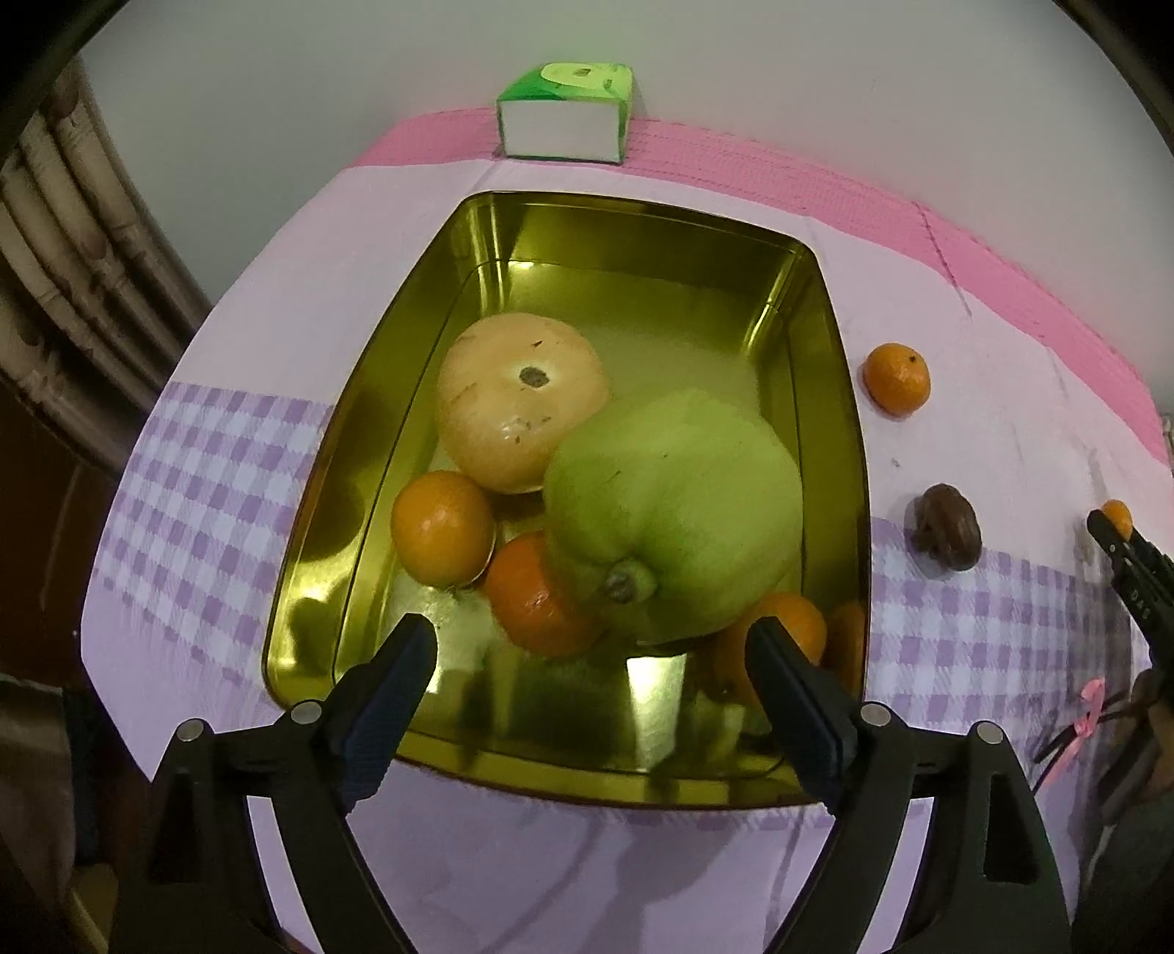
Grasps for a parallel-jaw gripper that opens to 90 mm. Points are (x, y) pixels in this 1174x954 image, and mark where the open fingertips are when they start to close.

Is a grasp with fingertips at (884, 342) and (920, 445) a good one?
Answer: Yes

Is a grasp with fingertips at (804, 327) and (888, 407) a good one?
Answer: No

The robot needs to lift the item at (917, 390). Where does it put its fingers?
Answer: [[852, 346], [927, 429]]

